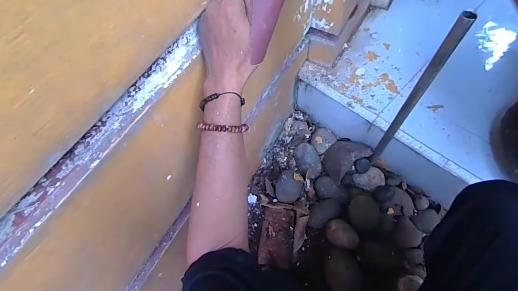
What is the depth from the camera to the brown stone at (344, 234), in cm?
76.9
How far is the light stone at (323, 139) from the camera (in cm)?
94.4
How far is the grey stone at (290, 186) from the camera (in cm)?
83.0
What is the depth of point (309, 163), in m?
0.879
